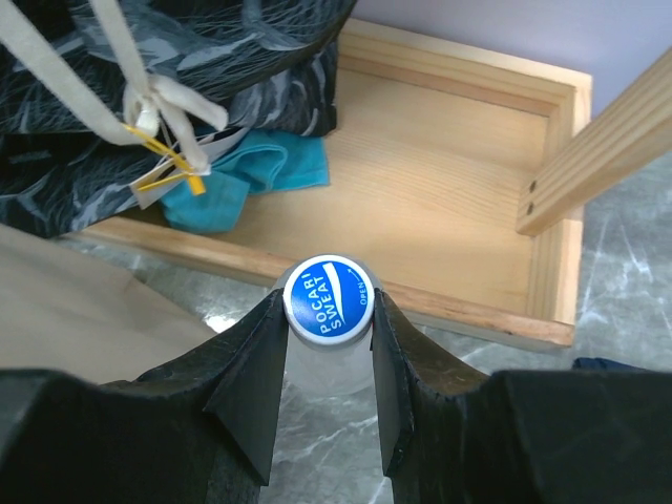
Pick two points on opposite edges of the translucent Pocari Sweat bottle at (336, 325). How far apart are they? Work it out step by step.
Physical size ~ 2.5 cm
Endpoints: (289, 325), (371, 325)
Apparent size = 371 - 289 = 82 px
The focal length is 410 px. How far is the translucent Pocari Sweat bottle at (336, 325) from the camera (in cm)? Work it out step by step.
Depth = focal length * physical size / apparent size = 410 * 2.5 / 82 = 12.5 cm
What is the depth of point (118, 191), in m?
0.29
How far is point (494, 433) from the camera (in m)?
0.04
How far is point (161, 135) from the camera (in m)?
0.22
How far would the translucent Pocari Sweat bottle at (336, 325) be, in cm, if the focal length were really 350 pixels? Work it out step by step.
Depth = focal length * physical size / apparent size = 350 * 2.5 / 82 = 10.7 cm
